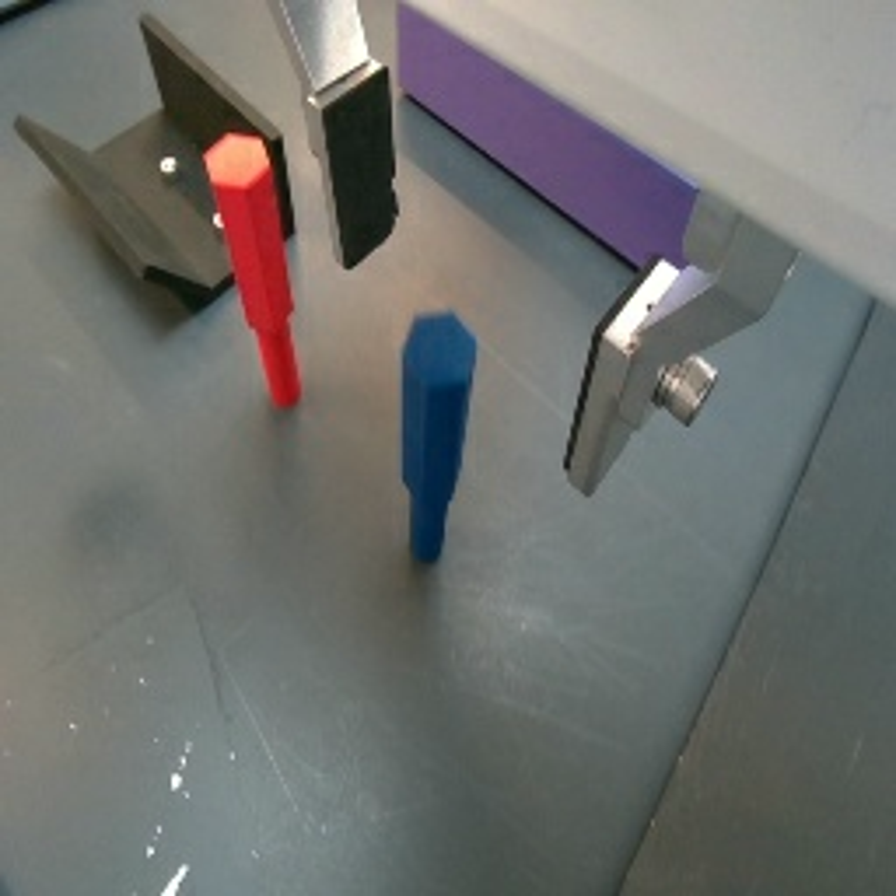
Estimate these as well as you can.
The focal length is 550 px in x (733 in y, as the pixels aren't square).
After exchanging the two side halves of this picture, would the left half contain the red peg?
No
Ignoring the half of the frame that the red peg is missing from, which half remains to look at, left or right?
Left
